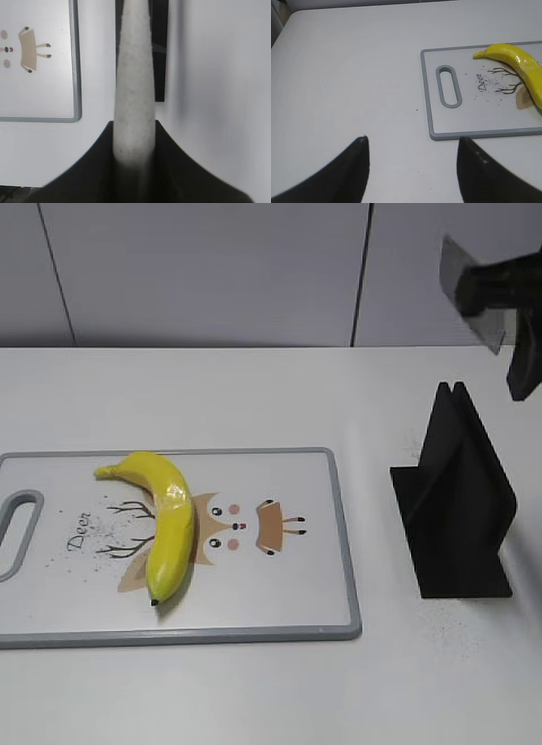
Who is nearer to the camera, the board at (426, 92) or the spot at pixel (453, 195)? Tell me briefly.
Closer: the spot at pixel (453, 195)

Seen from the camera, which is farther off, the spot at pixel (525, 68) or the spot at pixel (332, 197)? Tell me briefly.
It's the spot at pixel (525, 68).

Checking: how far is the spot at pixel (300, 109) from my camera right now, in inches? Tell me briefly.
16.9 inches, roughly.

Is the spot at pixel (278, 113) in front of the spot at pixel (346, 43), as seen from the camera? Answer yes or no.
Yes

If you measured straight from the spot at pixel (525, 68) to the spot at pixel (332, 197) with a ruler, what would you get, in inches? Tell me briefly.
Best guess: 17.0 inches.

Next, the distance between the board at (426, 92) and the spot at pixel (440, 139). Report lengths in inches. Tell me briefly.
That's roughly 4.1 inches.

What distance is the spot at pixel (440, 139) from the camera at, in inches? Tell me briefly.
It's roughly 14.5 inches from the lens.

